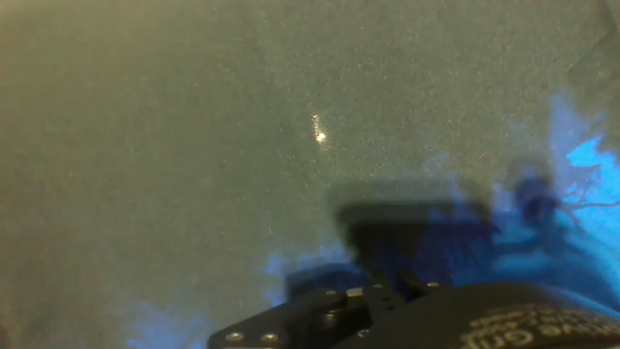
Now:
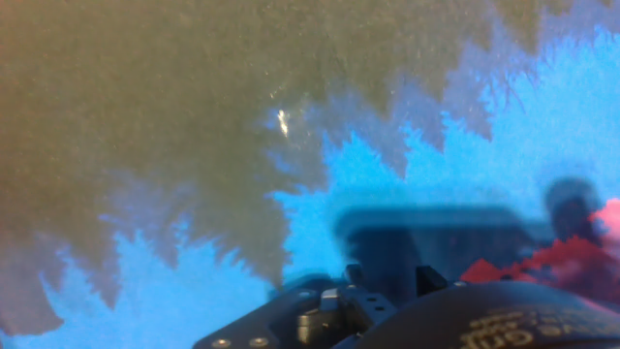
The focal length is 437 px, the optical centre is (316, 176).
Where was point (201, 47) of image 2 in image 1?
[217, 206]
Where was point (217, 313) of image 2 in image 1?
out of view
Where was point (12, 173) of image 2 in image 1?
[56, 302]
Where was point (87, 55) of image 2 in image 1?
[124, 209]
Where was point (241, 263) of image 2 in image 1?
out of view
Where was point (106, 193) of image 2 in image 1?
[133, 322]
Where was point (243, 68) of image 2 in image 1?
[251, 224]
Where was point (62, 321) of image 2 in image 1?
out of view
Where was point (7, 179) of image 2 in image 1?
[52, 307]
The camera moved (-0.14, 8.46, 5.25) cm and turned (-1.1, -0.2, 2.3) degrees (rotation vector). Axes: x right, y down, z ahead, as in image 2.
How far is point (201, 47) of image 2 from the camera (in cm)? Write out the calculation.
Same point in image 1: (217, 206)
Lens distortion: small
Corrected for the turn = (217, 206) rotated by (1.1, 0.2, -2.3) degrees = (220, 201)
Parallax in y = 201 − 47 = 154 px
Pixels from centre = 201 − 176 = 25 px
Depth = (focal length × move down − pixels from centre × move ahead) / parallax = (437 × 8.46 − 25 × 5.25) / 154 = (3697.02 − 131.25) / 154 = 3565.77 / 154 = 23.2 cm
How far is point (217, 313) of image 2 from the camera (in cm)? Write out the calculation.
Same point in image 1: out of view, so can't triangulate
Depth ≈ 23.6 cm
